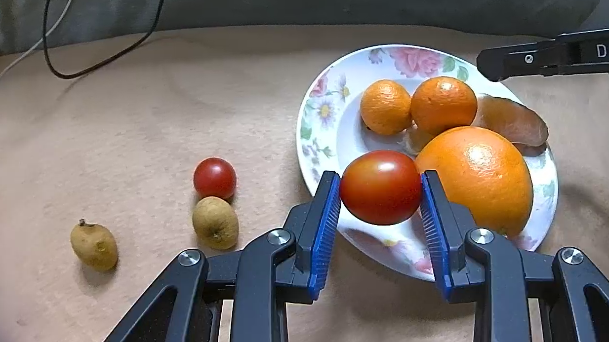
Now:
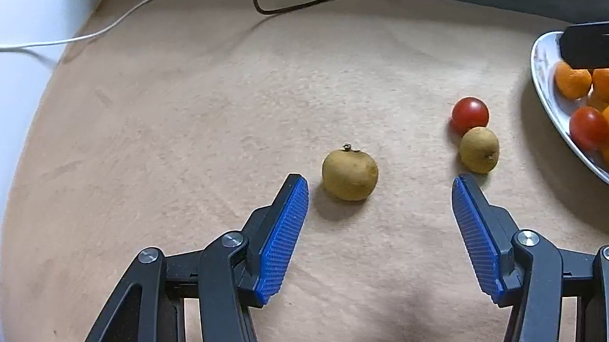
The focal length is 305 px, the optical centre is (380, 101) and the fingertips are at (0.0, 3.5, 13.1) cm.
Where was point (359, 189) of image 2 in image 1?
[95, 262]
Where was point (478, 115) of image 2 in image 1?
[219, 179]
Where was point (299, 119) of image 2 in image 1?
[77, 188]
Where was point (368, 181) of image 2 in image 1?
[97, 256]
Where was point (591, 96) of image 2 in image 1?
[416, 129]
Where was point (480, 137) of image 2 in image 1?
[204, 212]
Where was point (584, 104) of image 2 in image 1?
[408, 139]
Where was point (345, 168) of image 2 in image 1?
[77, 242]
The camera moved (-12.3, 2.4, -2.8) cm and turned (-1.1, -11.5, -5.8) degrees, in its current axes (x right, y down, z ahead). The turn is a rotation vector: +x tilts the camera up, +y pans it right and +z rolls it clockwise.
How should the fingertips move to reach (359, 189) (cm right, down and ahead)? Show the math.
Same point in image 1: (95, 262)
Lens distortion: too large to triangulate
Estimated depth ≈ 14.4 cm
Right of the camera = (x - centre x) · depth / focal length = (359 - 380) · 14.4 / 305 = -1.0 cm
Down from the camera = (y - centre y) · depth / focal length = (189 - 101) · 14.4 / 305 = 4.2 cm
Offset = (right, down, depth) - fingertips = (-1.0, 4.2, 14.4) - (0.0, 3.5, 13.1) = (-1.0, 0.7, 1.3) cm
Between the fingers? maybe
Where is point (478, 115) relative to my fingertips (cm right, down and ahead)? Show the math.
Same point in image 1: (219, 179)
Lens distortion: too large to triangulate
Estimated depth ≈ 18.5 cm
Right of the camera ≈ 6.2 cm
Down from the camera ≈ 0.9 cm
Offset = (right, down, depth) - fingertips = (6.2, 0.9, 18.5) - (0.0, 3.5, 13.1) = (6.2, -2.6, 5.4) cm
Between the fingers? no
